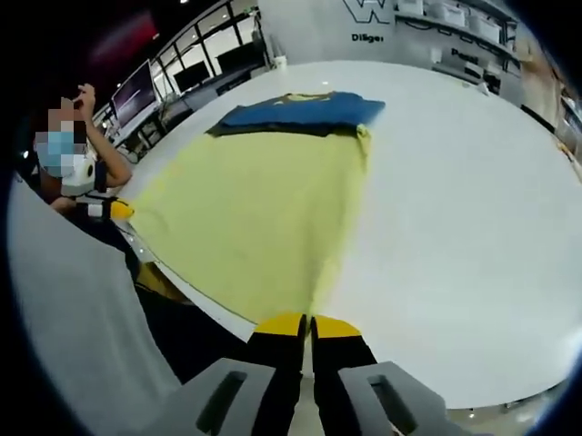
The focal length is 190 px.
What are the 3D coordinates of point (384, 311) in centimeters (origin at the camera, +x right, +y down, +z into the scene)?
(5.8, 5.8, 11.6)

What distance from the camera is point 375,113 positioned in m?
0.275

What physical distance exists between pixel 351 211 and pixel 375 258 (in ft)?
0.165

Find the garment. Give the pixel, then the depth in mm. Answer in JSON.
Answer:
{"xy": [255, 218], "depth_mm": 188}

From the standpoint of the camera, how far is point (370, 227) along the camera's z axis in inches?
6.16

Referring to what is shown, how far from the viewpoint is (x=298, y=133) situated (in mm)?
272

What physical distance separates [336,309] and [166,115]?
3672 mm

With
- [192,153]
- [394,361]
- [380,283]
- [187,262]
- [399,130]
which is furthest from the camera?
[192,153]

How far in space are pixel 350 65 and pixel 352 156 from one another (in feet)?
2.595

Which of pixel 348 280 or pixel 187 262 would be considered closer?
pixel 348 280

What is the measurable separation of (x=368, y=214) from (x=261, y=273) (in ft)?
0.346

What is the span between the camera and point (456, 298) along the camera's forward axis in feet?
0.339

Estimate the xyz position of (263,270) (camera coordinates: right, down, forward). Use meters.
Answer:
(-0.030, 0.035, 0.153)

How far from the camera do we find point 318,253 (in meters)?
0.153

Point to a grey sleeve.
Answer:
[76, 318]

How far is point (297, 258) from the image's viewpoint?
153 mm

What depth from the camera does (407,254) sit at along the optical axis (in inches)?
5.30

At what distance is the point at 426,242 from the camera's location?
136mm

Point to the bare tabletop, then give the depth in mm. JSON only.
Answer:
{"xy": [455, 200], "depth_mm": 150}

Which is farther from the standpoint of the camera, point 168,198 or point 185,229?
point 168,198
